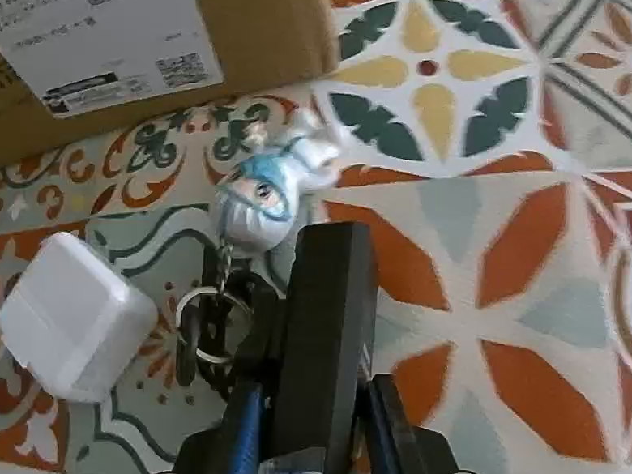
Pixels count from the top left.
Is the black key fob's width bigger than 4.5 cm? Reply YES or NO.
NO
